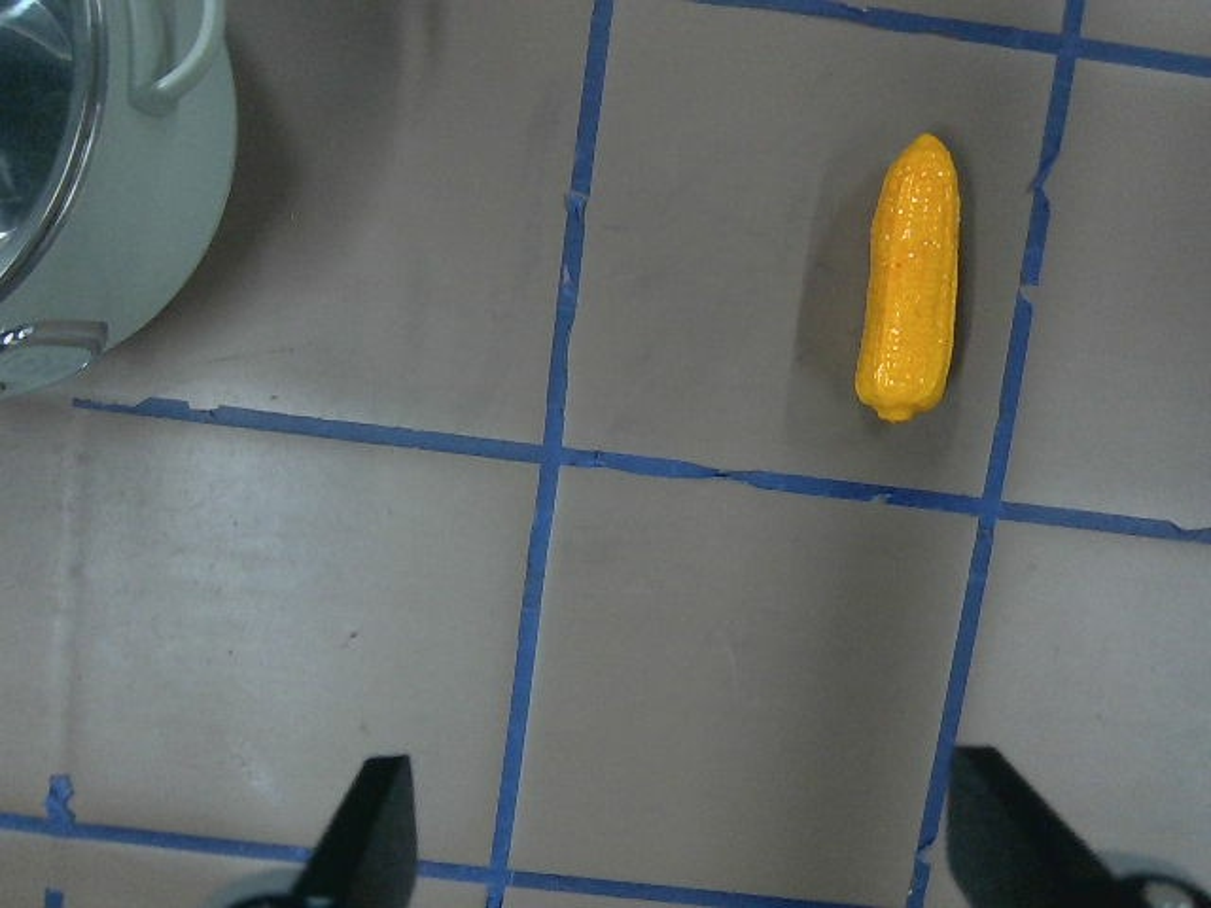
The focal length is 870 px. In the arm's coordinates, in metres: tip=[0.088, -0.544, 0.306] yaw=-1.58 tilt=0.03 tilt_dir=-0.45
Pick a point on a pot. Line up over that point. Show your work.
Pot: at (116, 86)
Where the gripper would land: (626, 527)
Offset right in the image ≈ -0.189 m
Offset up in the image ≈ 0.186 m
Image right, in the arm's axes = (cos(yaw), sin(yaw)) = (cos(-1.58), sin(-1.58)) = (-0.009, -1.000)
Image up, in the arm's axes = (-sin(yaw), cos(yaw)) = (1.000, -0.009)
Move = offset right × image right + offset up × image up = -0.189 × (-0.009, -1.000) + 0.186 × (1.000, -0.009) = (0.188, 0.187) m
New position = tip + move = (0.088, -0.544) + (0.188, 0.187) = (0.276, -0.357) m
Length of the move = √(0.188² + 0.187²) = 0.265 m
Lined up before the move (within 0.02 m)? 0.265 ≥ 0.02, so no
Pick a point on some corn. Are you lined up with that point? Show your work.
Corn: at (914, 231)
Where the gripper would land: (626, 527)
Offset right in the image ≈ 0.139 m
Offset up in the image ≈ 0.146 m
Image right, in the arm's axes = (cos(yaw), sin(yaw)) = (cos(-1.58), sin(-1.58)) = (-0.009, -1.000)
Image up, in the arm's axes = (-sin(yaw), cos(yaw)) = (1.000, -0.009)
Move = offset right × image right + offset up × image up = 0.139 × (-0.009, -1.000) + 0.146 × (1.000, -0.009) = (0.145, -0.140) m
New position = tip + move = (0.088, -0.544) + (0.145, -0.140) = (0.233, -0.684) m
Length of the move = √(0.145² + (-0.140)²) = 0.202 m
Lined up (within 0.02 m)? 0.202 ≥ 0.02, so no
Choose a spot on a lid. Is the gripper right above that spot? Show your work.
Lid: at (48, 36)
Where the gripper would land: (626, 527)
Offset right in the image ≈ -0.261 m
Offset up in the image ≈ 0.238 m
Image right, in the arm's axes = (cos(yaw), sin(yaw)) = (cos(-1.58), sin(-1.58)) = (-0.009, -1.000)
Image up, in the arm's axes = (-sin(yaw), cos(yaw)) = (1.000, -0.009)
Move = offset right × image right + offset up × image up = -0.261 × (-0.009, -1.000) + 0.238 × (1.000, -0.009) = (0.240, 0.259) m
New position = tip + move = (0.088, -0.544) + (0.240, 0.259) = (0.328, -0.285) m
Length of the move = √(0.240² + 0.259²) = 0.353 m
Lined up (within 0.02 m)? 0.353 ≥ 0.02, so no
